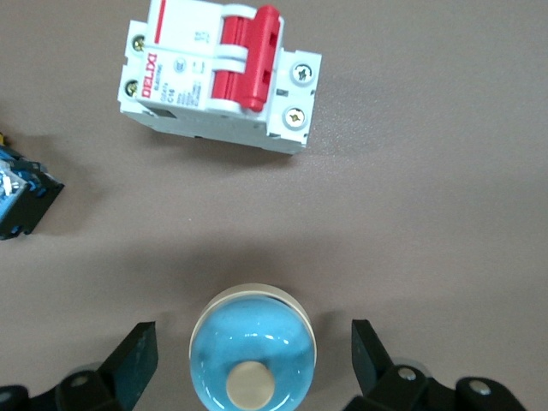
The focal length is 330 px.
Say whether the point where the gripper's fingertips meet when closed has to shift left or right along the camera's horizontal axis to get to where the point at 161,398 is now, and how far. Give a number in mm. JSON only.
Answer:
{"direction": "left", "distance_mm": 50}

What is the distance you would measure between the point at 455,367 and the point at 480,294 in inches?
1.65

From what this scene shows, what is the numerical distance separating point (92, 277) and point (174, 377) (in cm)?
6.8

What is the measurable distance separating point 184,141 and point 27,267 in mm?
104

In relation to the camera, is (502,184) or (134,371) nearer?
(134,371)

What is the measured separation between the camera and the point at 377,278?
175 mm

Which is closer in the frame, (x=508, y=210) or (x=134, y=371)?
(x=134, y=371)

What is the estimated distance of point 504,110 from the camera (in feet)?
0.571

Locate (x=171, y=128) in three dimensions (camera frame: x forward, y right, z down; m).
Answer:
(0.154, -0.049, -0.036)

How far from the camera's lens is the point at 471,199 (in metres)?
0.175

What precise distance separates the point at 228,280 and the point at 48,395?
0.087m

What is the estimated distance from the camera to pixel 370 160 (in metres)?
0.173

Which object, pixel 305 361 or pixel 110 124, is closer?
pixel 305 361

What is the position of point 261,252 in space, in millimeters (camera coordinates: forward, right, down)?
(173, -7, 24)

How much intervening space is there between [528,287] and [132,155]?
0.728 ft

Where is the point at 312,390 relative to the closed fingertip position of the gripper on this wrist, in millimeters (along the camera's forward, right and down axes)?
(13, 31, 39)

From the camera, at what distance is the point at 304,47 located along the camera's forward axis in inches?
6.69

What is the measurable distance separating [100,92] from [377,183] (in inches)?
5.92

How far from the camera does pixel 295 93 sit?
127 millimetres

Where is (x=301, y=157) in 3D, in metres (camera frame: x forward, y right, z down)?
(0.171, 0.013, -0.026)

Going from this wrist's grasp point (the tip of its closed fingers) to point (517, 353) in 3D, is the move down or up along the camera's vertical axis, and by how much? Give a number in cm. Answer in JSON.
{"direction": "down", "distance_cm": 2.0}

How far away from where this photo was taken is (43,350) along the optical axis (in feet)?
0.563

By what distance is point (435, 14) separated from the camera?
0.172m

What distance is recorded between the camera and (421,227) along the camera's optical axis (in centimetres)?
17.5

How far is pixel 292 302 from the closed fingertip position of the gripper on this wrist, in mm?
23
